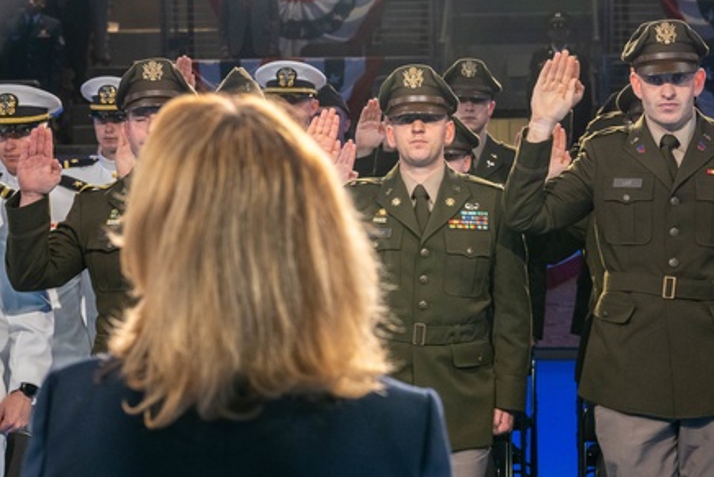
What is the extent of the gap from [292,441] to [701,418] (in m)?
3.81

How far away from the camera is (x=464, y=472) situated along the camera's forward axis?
5.60m

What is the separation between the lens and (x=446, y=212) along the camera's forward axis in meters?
5.72

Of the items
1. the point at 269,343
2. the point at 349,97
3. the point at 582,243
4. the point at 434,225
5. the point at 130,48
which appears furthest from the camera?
the point at 130,48

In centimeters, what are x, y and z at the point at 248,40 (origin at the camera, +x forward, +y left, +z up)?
(1578, 98, 179)

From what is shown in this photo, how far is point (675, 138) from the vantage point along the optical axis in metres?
5.68

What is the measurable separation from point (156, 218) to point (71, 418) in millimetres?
264

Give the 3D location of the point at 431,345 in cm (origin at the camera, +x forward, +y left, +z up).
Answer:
(566, -24, -35)

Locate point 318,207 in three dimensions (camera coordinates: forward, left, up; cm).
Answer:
(196, 4, 3)

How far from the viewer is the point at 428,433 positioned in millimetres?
2012

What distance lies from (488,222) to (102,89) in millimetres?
2872

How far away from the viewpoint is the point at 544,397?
12.4m

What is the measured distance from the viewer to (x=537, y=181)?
5.56 metres

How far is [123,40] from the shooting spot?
60.2ft

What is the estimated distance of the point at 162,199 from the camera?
1954mm

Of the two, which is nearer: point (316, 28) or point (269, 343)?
point (269, 343)

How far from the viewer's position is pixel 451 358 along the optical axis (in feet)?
18.5

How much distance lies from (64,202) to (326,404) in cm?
576

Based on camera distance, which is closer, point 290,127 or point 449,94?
point 290,127

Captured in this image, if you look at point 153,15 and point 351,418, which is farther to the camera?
point 153,15

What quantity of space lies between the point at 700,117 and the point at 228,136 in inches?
157

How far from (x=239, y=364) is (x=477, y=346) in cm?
380

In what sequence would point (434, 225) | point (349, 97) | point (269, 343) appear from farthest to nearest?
point (349, 97) > point (434, 225) > point (269, 343)
